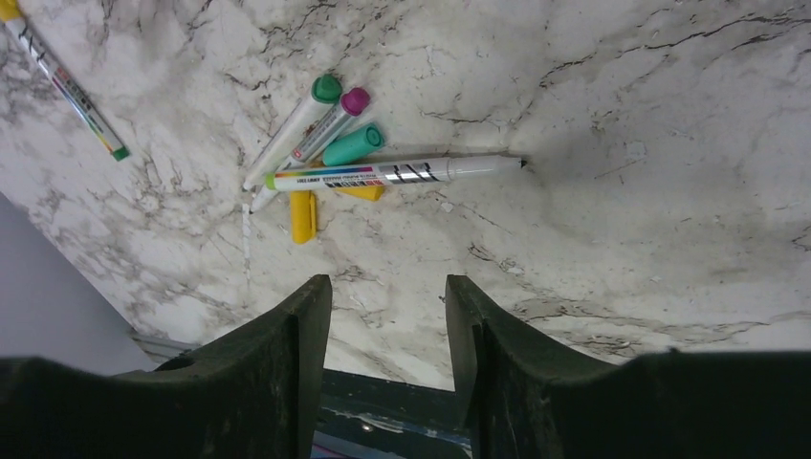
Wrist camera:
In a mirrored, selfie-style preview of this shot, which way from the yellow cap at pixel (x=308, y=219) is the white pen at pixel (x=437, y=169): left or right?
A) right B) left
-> B
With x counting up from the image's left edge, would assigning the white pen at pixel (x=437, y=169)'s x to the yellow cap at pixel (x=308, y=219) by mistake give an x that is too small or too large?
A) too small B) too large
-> B
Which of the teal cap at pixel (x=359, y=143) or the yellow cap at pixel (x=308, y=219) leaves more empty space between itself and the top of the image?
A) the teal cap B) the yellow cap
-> B
